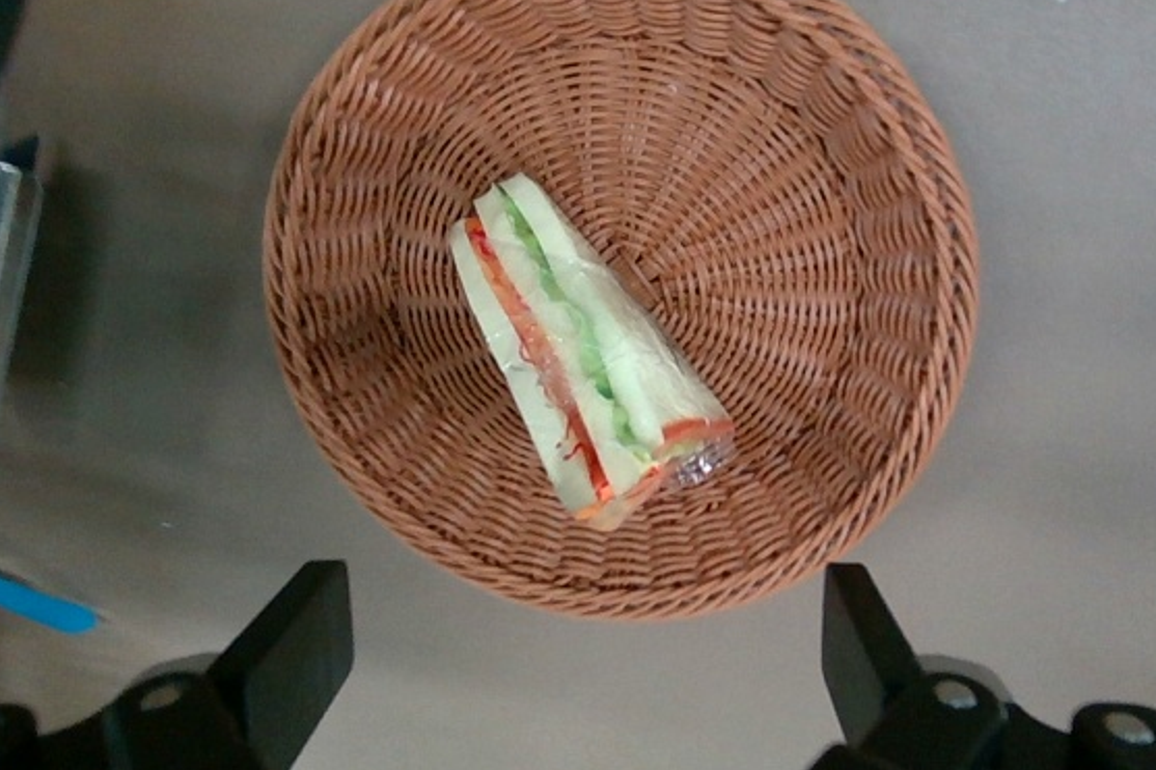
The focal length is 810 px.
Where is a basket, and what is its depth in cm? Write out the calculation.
Position in the image: (858, 121)
Endpoints: (264, 272), (976, 272)
Size in the image = 976 - 264 = 712 px
Real size ≈ 28.9 cm
Depth = focal length · real size / size in the image = 810 · 28.9 / 712 = 32.9 cm
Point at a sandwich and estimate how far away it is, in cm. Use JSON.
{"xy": [586, 353], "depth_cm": 29.3}
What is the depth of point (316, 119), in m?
0.31
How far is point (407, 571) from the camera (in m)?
0.44
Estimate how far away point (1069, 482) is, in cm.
39.2
